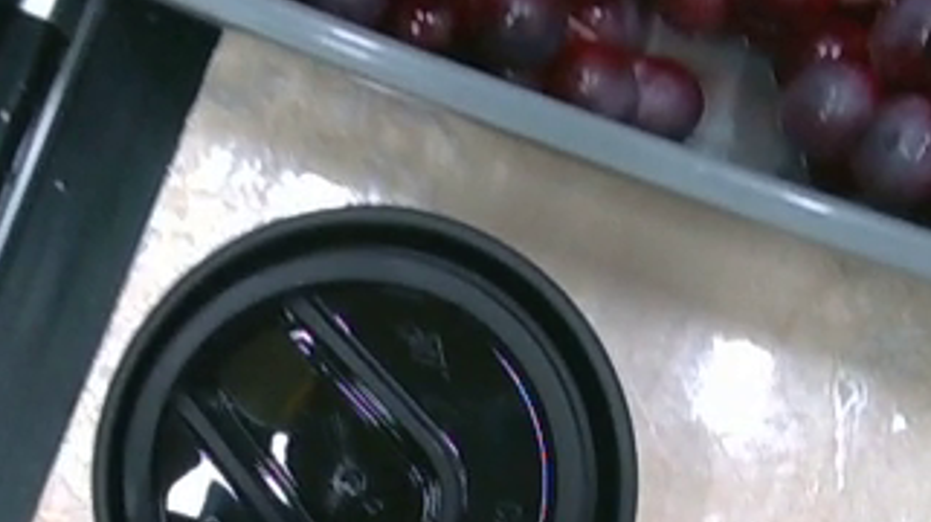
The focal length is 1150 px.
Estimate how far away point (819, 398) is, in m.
0.266
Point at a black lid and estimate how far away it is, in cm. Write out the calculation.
Location: (366, 456)
Endpoints: (97, 481), (633, 481)
Size in the image = 633 - 97 = 536 px
Physical size ≈ 8.5 cm
Distance = focal length · physical size / size in the image = 1150 · 8.5 / 536 = 18.2 cm
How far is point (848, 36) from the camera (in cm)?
23.1
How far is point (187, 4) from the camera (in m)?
0.219
